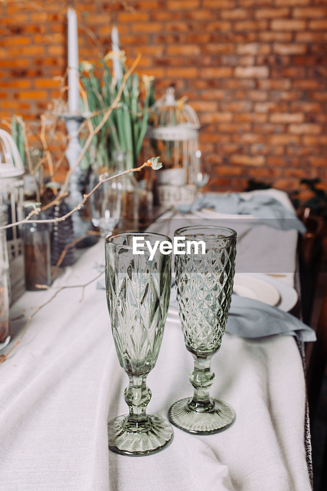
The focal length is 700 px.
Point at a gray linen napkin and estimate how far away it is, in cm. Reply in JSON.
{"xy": [254, 318], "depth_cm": 87.7}
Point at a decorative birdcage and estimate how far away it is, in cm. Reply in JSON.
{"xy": [175, 147], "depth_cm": 175.9}
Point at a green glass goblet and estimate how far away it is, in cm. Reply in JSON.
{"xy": [138, 335], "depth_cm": 67.9}
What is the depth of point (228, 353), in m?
0.84
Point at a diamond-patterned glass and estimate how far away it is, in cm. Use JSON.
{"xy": [204, 322], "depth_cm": 71.6}
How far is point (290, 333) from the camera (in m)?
0.87
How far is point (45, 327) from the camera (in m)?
0.91
